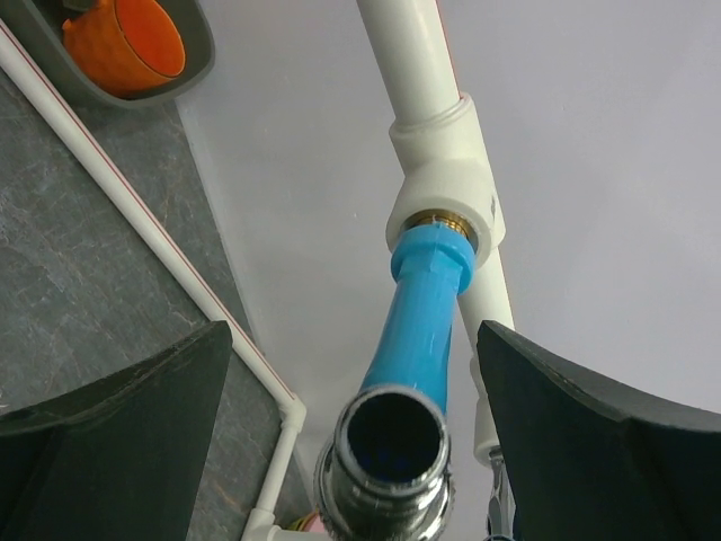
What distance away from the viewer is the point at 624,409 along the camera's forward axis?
78mm

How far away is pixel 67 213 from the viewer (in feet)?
1.388

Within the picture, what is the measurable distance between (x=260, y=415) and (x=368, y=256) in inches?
11.24

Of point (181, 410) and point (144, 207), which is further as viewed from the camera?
point (144, 207)

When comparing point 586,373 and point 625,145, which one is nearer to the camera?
point 586,373

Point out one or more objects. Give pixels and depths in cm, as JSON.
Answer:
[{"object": "blue faucet", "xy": [423, 316], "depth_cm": 12.1}, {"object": "tee socket", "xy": [444, 192], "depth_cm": 15.4}]

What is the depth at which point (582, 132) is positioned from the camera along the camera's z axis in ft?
1.591

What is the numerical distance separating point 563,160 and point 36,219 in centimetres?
54.3

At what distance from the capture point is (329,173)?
0.590 m

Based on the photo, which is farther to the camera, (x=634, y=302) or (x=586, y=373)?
(x=634, y=302)

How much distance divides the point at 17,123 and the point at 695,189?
2.221 ft

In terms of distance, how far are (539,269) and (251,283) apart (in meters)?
0.403

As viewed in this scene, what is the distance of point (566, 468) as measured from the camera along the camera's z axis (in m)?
0.089

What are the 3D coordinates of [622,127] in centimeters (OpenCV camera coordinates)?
(28.6, -15.6, 47.2)

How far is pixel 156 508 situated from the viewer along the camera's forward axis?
0.097 meters

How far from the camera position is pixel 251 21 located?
558 millimetres

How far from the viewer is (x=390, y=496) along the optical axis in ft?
0.274

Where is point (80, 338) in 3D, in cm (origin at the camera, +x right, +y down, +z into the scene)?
(-26.5, 6.4, 41.6)
